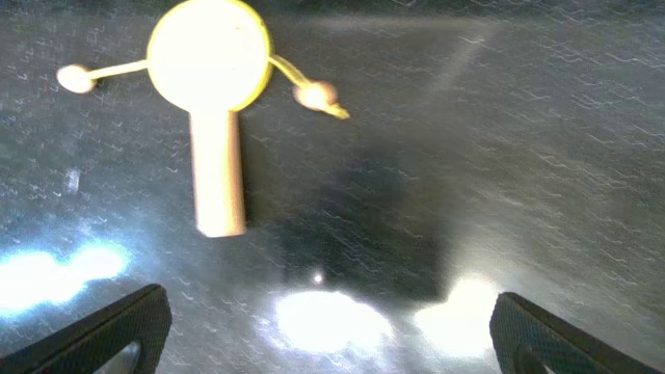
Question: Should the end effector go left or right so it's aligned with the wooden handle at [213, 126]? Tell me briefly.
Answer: Left, judging by the image.

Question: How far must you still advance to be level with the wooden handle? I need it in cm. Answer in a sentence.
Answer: That'd be 7.6 centimetres.

